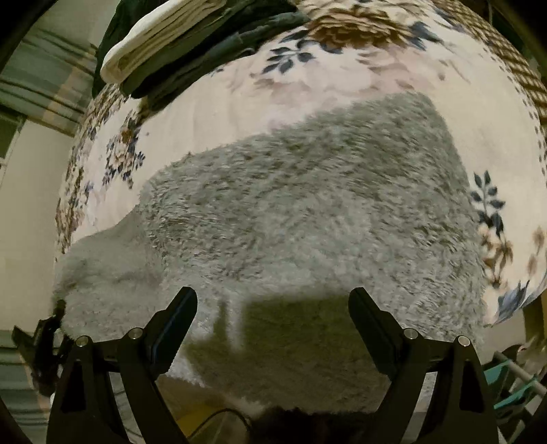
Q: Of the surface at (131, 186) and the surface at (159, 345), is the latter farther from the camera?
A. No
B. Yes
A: A
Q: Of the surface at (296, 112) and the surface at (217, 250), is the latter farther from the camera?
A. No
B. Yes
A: A
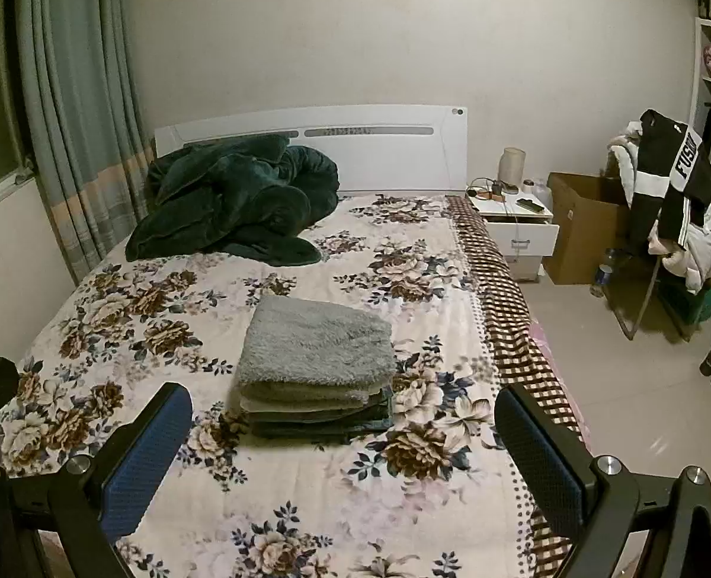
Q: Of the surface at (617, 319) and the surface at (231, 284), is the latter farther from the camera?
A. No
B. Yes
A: A
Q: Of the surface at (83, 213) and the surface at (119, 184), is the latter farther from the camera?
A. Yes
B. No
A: A
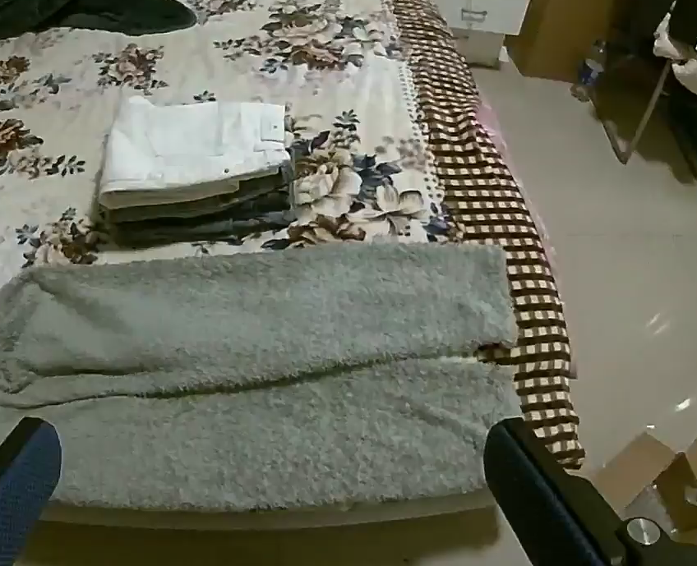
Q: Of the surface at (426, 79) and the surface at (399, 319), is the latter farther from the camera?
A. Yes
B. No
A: B
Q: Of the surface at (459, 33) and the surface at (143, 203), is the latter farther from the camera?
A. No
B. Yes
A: A
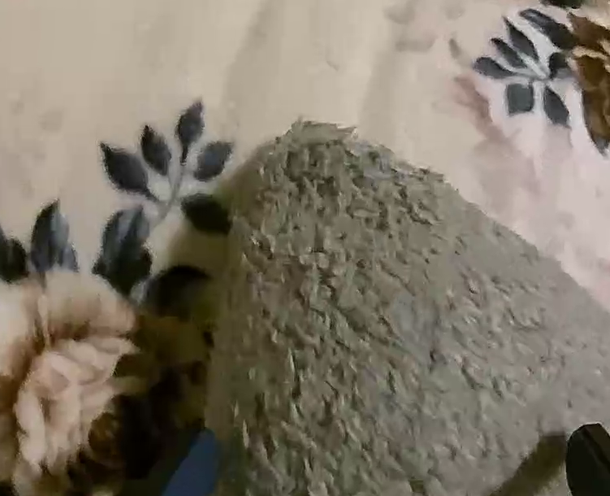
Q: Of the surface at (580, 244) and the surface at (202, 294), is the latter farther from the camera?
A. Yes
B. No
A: B
